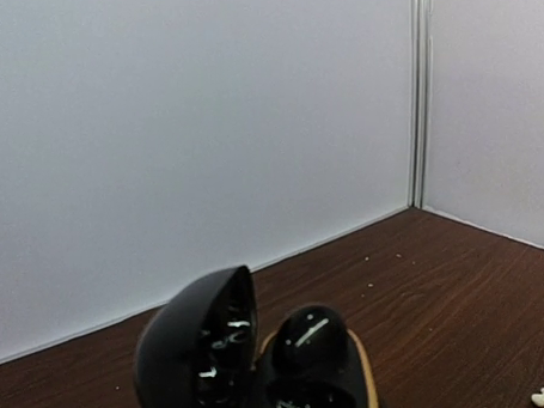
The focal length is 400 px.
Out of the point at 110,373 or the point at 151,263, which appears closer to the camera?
the point at 110,373

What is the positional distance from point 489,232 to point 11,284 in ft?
2.75

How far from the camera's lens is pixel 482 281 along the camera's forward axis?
1.870ft

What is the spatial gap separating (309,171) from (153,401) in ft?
2.21

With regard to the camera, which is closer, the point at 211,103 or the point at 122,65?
the point at 122,65

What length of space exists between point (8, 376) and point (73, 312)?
13.7 centimetres

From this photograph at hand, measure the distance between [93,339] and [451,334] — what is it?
0.48 meters

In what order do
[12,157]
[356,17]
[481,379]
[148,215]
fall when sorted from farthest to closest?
[356,17] → [148,215] → [12,157] → [481,379]

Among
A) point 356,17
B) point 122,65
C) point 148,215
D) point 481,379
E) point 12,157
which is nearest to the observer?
point 481,379

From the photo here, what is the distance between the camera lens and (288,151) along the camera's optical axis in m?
0.69

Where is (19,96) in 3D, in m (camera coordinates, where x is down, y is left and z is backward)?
(-0.132, 0.318, -0.427)

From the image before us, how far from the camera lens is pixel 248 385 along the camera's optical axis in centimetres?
7.7

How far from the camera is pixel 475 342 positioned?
1.453 feet

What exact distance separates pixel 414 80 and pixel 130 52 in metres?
0.62

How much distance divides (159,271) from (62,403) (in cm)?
25.7

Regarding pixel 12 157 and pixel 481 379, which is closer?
pixel 481 379

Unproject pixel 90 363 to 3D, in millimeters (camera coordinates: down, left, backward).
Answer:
(202, 238, -459)

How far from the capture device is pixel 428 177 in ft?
3.01

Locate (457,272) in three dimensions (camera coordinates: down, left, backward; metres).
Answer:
(0.113, -0.303, -0.607)

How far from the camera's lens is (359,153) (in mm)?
796

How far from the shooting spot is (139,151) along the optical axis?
1.768 ft

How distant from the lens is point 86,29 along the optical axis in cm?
45.4

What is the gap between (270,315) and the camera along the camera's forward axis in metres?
0.55
